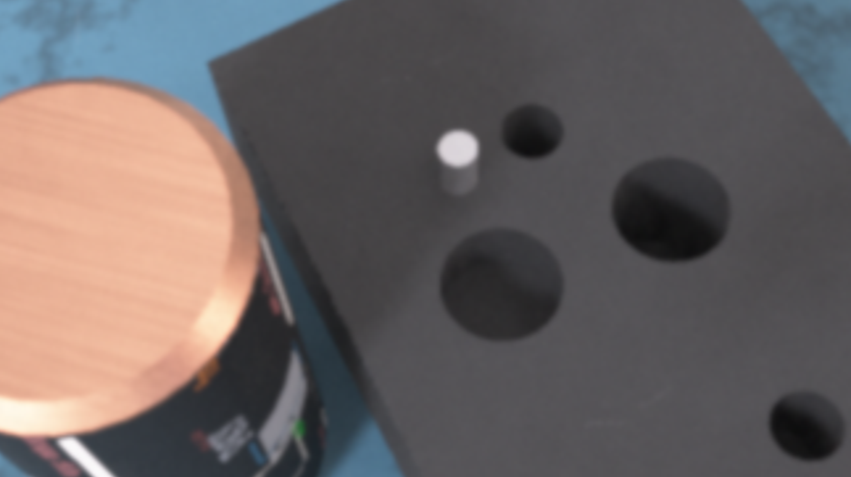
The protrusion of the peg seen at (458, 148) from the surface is 1.4 centimeters.
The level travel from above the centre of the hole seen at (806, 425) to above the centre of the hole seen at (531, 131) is 8.7 centimeters.
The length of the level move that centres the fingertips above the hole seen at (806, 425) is 10.2 centimeters.
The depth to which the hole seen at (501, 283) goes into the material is 1.8 centimeters.
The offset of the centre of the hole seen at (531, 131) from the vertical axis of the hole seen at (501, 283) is 3.8 centimeters.
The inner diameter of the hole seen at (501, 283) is 2.7 centimeters.
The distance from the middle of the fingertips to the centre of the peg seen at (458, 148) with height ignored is 13.0 centimeters.
